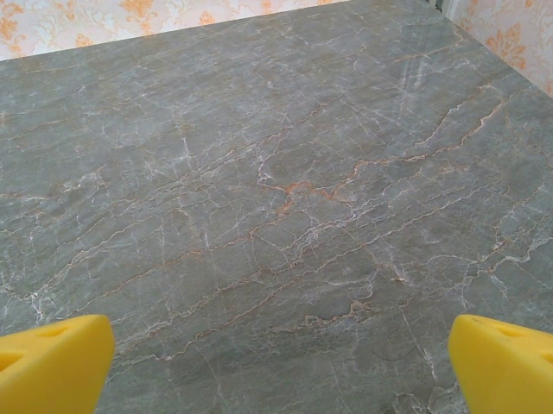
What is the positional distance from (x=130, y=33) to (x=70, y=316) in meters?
0.335

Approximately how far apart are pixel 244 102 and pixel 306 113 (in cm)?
5.3

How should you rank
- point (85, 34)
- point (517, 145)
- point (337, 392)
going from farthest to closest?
point (85, 34) > point (517, 145) > point (337, 392)

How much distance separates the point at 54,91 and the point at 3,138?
0.215ft

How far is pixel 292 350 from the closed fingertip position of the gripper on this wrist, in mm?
66

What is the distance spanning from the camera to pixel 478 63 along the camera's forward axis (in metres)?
0.286

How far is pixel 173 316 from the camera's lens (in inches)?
6.52

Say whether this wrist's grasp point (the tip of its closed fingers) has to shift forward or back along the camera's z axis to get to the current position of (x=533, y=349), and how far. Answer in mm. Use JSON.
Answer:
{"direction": "back", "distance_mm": 23}

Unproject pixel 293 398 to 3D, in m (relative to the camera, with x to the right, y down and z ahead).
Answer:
(0.006, 0.081, 0.140)

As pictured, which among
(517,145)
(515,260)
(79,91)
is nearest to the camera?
(515,260)

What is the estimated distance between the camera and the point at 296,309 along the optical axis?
0.164 metres

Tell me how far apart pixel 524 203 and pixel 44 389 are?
0.229 metres

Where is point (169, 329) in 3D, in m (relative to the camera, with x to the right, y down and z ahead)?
(-0.053, 0.060, 0.162)

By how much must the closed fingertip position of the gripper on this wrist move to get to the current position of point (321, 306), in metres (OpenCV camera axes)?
(0.020, 0.015, 0.070)

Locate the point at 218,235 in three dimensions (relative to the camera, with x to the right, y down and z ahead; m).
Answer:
(-0.035, 0.018, 0.194)

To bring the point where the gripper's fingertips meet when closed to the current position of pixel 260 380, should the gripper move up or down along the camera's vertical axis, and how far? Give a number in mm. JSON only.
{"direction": "down", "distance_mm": 41}

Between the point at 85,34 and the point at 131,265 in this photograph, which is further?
the point at 85,34

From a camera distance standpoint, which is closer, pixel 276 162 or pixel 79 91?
pixel 276 162

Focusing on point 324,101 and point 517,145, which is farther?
point 324,101

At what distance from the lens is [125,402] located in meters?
0.143

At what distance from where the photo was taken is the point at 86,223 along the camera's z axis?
20.6 centimetres

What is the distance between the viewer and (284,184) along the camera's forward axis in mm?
215

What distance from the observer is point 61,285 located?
0.181 metres

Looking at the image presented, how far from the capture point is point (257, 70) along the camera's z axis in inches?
11.96

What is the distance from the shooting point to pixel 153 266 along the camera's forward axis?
0.604 feet

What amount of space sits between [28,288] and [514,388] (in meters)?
0.216

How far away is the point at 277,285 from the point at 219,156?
10.6 cm
